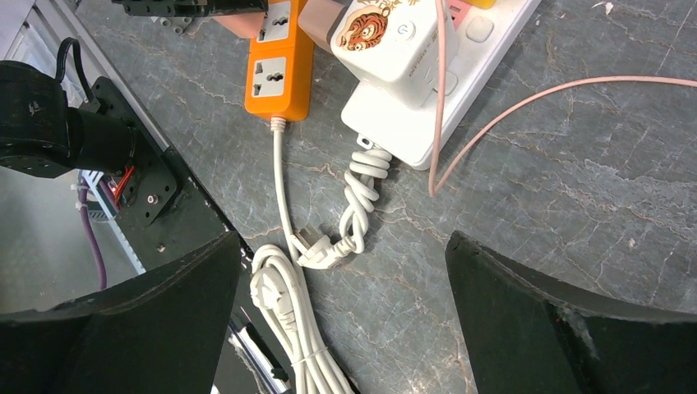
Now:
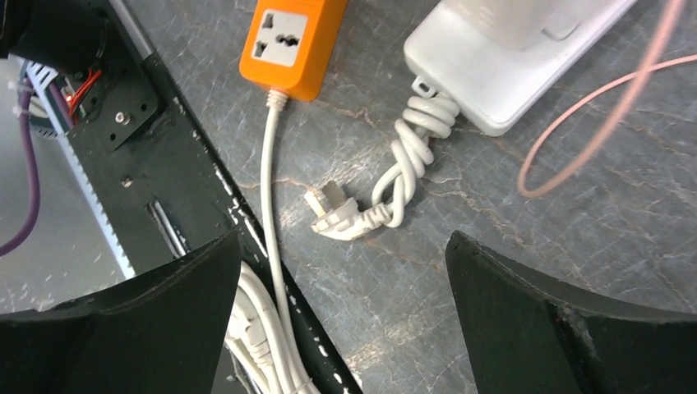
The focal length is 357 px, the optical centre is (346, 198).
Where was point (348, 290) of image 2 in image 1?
[335, 309]
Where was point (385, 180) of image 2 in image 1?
[346, 217]
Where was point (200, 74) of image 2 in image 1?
[205, 156]
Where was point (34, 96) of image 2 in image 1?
[89, 192]
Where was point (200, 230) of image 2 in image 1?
hidden
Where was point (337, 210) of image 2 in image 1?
[313, 246]
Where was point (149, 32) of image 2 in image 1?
[165, 130]
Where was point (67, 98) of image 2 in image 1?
[112, 189]
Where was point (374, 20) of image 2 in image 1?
[323, 96]
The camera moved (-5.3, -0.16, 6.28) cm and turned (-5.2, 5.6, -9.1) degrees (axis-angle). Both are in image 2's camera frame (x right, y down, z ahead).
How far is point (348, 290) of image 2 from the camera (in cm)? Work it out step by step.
Same point in image 1: (335, 309)
Lens distortion: small
With the camera's turn undone = (335, 309) rotated by (5.2, -5.6, 9.1) degrees = (286, 270)
Disparity in x = 286 − 348 = -62 px
Pixels from centre = 286 − 346 = -60 px
Depth = (focal length × move right − pixels from centre × move ahead) / disparity = (357 × (-5.3) − (-60) × 6.28) / (-62) = (-1892.1 − (-376.8)) / (-62) = -1515.3 / (-62) = 24.4 cm
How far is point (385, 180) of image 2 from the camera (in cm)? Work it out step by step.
Same point in image 1: (346, 217)
Lens distortion: small
With the camera's turn undone = (346, 217) rotated by (5.2, -5.6, 9.1) degrees = (311, 182)
Disparity in x = 311 − 385 = -74 px
Pixels from centre = 311 − 346 = -35 px
Depth = (focal length × move right − pixels from centre × move ahead) / disparity = (357 × (-5.3) − (-35) × 6.28) / (-74) = (-1892.1 − (-219.8)) / (-74) = -1672.3 / (-74) = 22.6 cm
